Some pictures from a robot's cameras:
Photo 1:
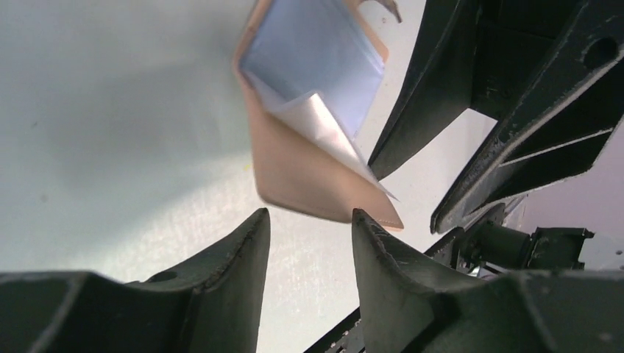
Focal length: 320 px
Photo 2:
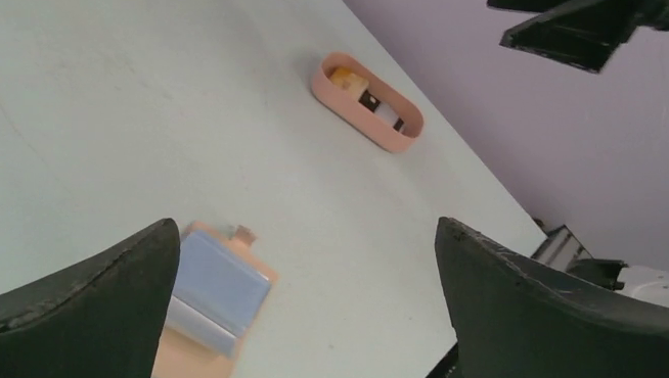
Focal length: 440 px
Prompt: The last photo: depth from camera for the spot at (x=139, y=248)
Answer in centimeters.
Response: 11.3 centimetres.

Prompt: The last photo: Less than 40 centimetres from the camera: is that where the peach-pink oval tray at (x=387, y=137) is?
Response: Nope.

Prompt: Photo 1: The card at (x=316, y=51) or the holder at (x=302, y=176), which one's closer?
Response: The holder.

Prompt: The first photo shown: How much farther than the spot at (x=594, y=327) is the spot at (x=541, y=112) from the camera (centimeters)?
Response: 7.7 centimetres.

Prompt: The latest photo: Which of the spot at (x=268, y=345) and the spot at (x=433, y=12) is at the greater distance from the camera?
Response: The spot at (x=433, y=12).

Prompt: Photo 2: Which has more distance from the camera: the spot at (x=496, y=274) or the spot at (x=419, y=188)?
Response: The spot at (x=419, y=188).

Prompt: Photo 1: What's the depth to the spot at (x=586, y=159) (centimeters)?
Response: 13.7 centimetres.

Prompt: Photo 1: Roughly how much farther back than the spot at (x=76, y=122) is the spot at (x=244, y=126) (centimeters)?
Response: 5.1 centimetres.

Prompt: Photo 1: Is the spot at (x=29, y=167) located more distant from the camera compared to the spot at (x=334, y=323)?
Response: Nope.

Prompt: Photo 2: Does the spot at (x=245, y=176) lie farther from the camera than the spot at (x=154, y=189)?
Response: Yep.

